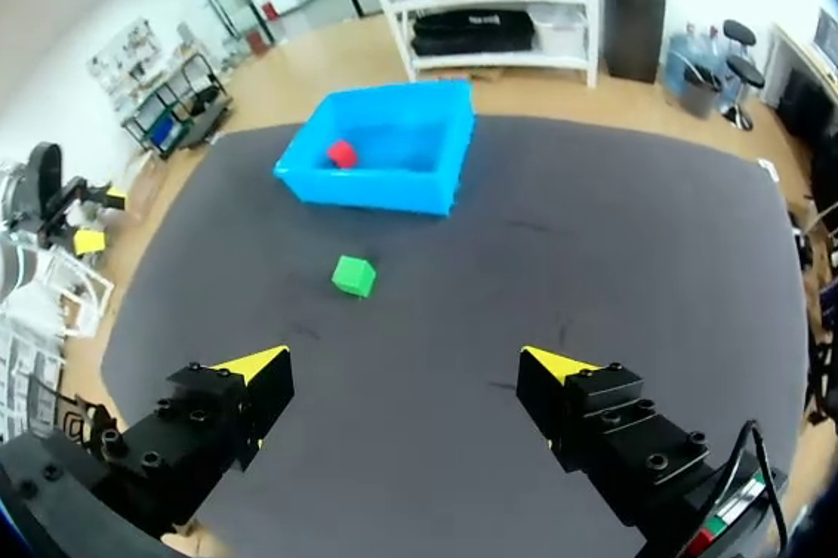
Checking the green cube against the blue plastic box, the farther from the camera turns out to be the blue plastic box.
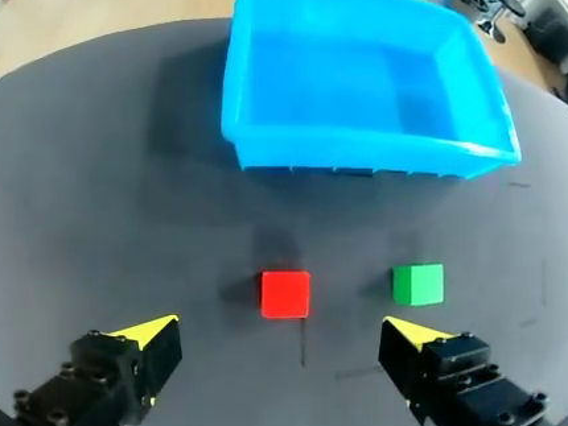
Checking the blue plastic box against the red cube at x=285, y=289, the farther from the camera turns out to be the blue plastic box.
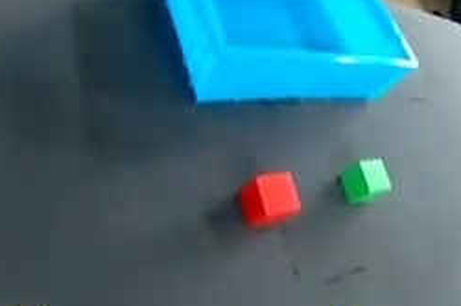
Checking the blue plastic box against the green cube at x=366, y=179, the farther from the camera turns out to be the blue plastic box.
